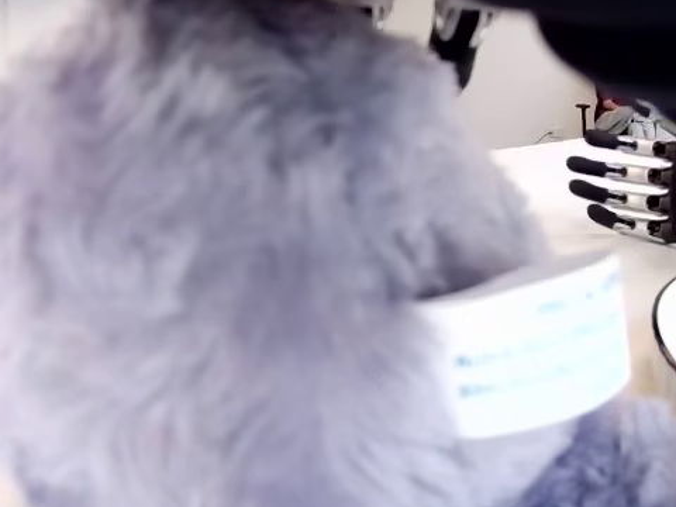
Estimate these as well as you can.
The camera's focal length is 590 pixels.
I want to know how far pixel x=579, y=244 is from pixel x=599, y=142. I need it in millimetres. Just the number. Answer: 68
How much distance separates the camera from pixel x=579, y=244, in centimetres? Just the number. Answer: 34
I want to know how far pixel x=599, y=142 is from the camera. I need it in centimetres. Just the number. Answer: 34
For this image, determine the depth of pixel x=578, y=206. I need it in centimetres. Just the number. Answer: 44
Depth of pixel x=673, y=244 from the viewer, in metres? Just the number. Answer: 0.32
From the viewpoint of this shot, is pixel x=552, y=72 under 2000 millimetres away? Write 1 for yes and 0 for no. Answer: 0
